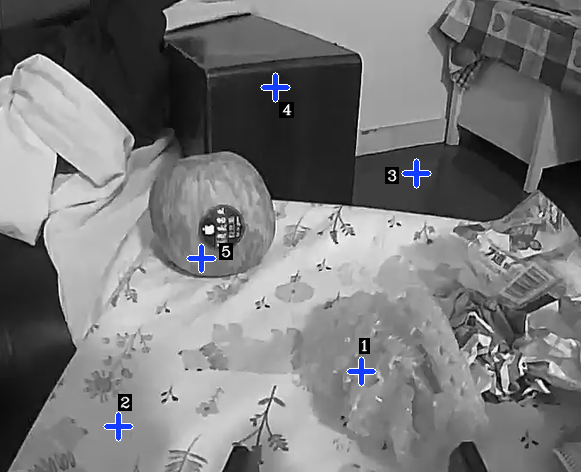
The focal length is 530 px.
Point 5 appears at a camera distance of 32 centimeters.
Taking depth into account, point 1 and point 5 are 13 centimeters apart.
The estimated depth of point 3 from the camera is 155 centimeters.
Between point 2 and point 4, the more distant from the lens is point 4.
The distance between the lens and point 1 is 23 centimeters.
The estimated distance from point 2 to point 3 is 142 centimeters.
